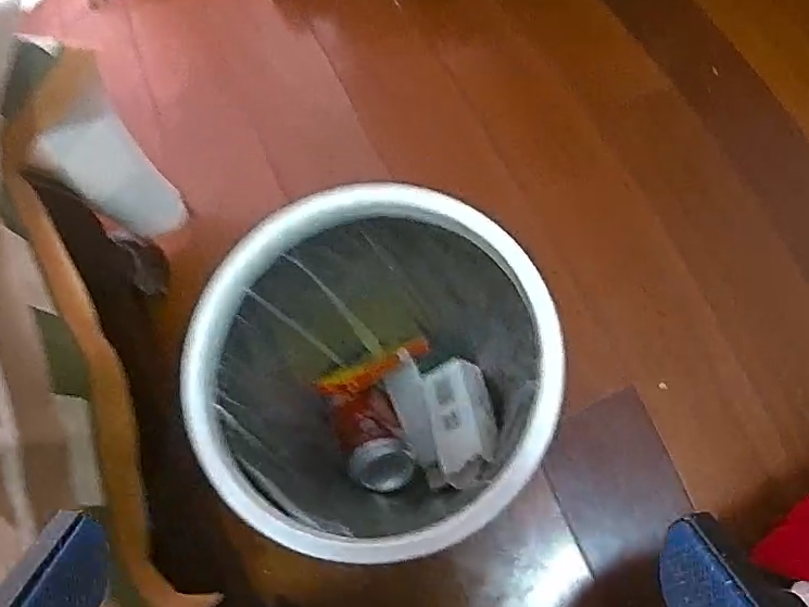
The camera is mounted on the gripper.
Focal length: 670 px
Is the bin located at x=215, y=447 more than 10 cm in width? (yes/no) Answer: Yes
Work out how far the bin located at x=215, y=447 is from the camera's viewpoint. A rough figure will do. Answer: About 0.43 m
